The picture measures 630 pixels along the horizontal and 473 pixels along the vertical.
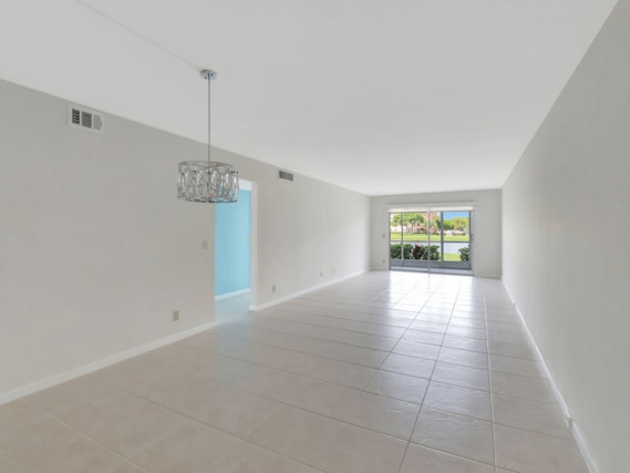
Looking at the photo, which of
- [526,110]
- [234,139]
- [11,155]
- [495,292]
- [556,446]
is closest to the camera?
[556,446]

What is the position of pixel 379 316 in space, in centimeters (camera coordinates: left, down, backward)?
(-98, 122, -475)

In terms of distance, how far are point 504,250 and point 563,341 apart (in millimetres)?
5736

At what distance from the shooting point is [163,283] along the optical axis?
11.6 ft

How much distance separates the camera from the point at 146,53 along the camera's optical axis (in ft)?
6.59

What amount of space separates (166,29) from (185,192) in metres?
1.02

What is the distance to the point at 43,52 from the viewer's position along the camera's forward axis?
199 cm

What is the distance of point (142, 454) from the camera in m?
1.81

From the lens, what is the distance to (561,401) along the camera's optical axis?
7.54 ft

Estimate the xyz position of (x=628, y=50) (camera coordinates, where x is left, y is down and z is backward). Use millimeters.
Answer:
(-1400, -831, -1417)

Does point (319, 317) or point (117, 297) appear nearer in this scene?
point (117, 297)

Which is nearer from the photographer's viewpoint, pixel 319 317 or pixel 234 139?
pixel 234 139

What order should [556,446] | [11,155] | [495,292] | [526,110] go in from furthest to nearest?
[495,292], [526,110], [11,155], [556,446]

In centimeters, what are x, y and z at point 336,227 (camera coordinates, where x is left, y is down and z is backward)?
(-52, -22, -780)

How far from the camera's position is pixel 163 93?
2606mm

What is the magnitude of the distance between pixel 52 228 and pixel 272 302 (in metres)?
3.40

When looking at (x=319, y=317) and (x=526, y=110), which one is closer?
(x=526, y=110)

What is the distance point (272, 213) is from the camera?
17.6 ft

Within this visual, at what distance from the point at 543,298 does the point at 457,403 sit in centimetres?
146

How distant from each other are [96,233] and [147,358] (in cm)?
136

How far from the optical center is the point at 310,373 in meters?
2.85

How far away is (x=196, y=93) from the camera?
2607mm

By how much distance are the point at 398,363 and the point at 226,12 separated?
3.10 metres
